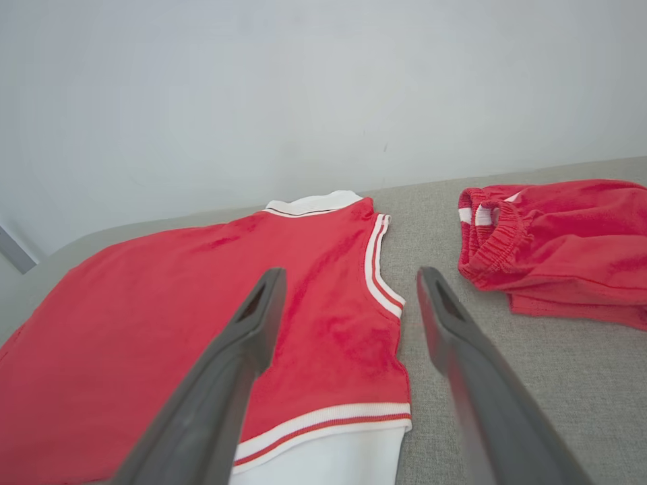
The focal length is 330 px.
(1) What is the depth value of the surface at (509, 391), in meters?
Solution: 0.060 m
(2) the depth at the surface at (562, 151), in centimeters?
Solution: 51.1 cm
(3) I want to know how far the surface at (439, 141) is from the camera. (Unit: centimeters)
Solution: 55.5 cm
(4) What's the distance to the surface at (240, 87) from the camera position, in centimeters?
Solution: 59.1 cm
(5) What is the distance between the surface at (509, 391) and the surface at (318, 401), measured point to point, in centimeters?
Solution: 17.3 cm
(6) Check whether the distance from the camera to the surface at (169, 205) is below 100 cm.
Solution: yes
